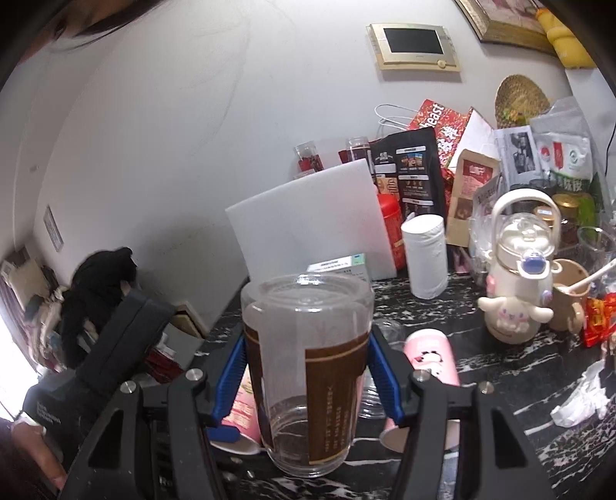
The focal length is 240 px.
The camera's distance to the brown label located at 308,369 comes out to 8.1 cm.
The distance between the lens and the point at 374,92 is 48.0 cm.
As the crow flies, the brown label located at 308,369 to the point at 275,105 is 68.3 cm.
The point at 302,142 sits 59.2 cm from the camera.
